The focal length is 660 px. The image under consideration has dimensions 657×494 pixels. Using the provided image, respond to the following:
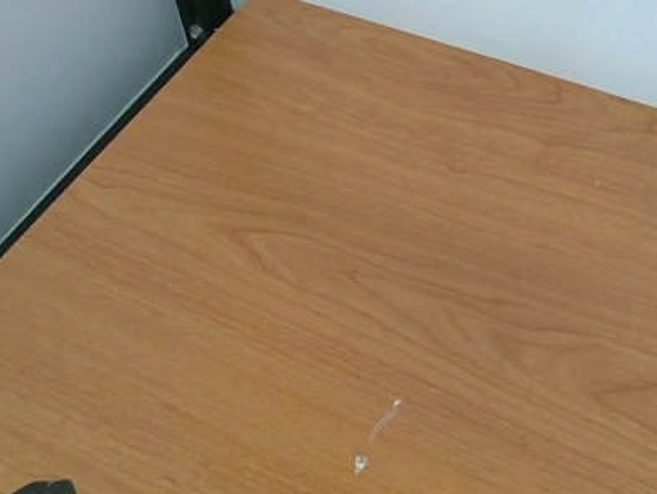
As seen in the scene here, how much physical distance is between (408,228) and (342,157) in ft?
0.213

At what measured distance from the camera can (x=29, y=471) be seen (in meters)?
0.293

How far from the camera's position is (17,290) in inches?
13.85

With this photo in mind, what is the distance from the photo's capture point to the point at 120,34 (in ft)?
1.553

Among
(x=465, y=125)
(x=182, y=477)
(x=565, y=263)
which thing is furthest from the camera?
(x=465, y=125)

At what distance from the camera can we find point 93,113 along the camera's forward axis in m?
0.477

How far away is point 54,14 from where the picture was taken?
421 millimetres

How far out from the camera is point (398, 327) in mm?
325

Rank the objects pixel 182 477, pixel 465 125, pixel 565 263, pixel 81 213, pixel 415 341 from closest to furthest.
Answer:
pixel 182 477 → pixel 415 341 → pixel 565 263 → pixel 81 213 → pixel 465 125

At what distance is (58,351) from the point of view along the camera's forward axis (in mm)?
329

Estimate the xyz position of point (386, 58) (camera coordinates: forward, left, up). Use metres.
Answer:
(0.447, -0.040, 0.126)

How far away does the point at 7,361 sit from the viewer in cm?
32.7

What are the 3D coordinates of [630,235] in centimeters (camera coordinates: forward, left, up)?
(35.0, -16.6, 0.7)

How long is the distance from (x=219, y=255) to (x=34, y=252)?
100 millimetres

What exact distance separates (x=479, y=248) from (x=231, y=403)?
15.2cm

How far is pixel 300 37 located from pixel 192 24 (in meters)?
0.107

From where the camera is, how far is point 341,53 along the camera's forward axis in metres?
0.452

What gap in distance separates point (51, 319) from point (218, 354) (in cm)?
8.9

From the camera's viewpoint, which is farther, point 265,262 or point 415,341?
point 265,262

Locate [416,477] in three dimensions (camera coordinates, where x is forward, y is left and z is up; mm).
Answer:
(280, -39, -101)

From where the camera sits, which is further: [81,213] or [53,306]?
[81,213]

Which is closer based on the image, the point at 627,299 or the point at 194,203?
the point at 627,299

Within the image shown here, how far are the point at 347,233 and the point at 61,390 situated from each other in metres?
0.162
